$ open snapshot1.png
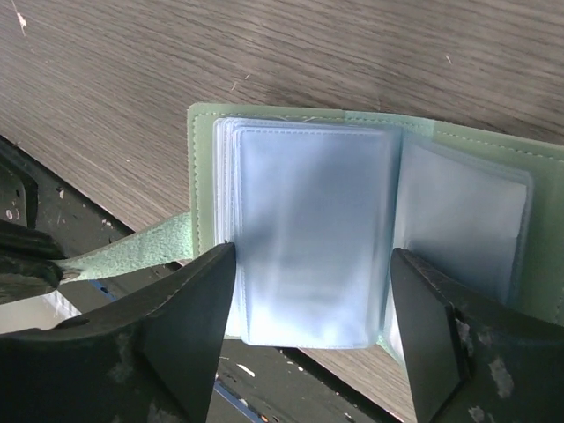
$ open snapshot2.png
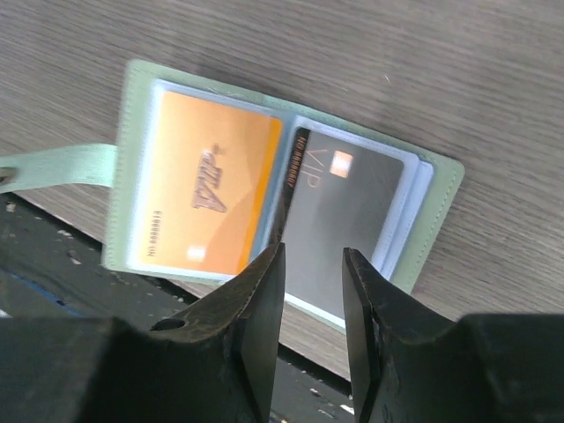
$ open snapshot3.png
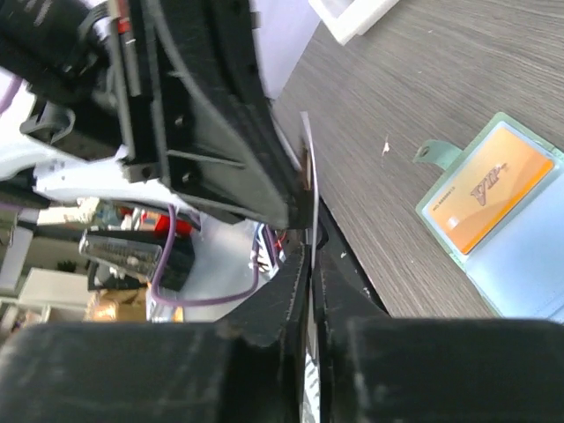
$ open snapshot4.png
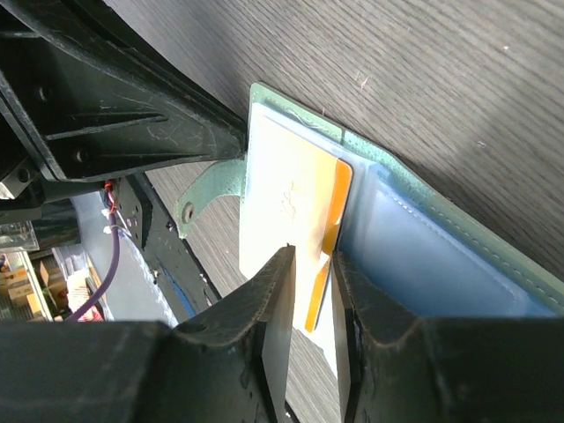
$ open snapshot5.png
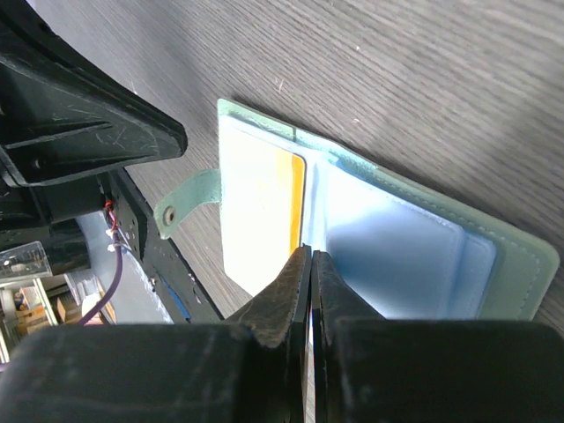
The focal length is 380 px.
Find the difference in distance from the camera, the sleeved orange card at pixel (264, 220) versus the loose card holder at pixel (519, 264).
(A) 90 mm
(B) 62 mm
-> (A) 90 mm
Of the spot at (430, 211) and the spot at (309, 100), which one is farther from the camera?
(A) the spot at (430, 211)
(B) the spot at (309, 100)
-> (B) the spot at (309, 100)
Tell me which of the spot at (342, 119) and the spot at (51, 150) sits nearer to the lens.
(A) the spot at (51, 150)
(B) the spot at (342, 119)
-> (B) the spot at (342, 119)
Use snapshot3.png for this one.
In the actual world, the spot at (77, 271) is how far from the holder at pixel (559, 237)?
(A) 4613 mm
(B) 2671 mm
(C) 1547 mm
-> (A) 4613 mm
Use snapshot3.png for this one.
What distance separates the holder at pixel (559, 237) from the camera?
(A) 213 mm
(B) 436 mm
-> (A) 213 mm
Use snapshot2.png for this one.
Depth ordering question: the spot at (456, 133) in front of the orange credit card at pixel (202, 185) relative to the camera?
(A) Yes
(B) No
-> (A) Yes
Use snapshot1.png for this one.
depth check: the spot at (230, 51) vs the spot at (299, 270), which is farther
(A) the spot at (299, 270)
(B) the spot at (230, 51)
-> (B) the spot at (230, 51)
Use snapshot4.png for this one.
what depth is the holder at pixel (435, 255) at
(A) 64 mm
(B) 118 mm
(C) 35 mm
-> (B) 118 mm
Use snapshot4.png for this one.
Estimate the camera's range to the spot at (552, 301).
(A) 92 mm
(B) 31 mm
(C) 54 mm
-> (A) 92 mm
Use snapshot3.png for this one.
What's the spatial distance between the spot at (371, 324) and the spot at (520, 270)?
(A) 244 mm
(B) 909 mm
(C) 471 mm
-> (A) 244 mm
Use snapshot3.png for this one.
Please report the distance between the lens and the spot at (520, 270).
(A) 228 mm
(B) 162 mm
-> (A) 228 mm
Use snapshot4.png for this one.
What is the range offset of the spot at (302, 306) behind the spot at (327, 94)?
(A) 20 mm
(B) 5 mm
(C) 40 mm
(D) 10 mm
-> (C) 40 mm
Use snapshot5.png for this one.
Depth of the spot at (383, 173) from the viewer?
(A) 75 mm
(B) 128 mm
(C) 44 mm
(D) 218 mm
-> (B) 128 mm
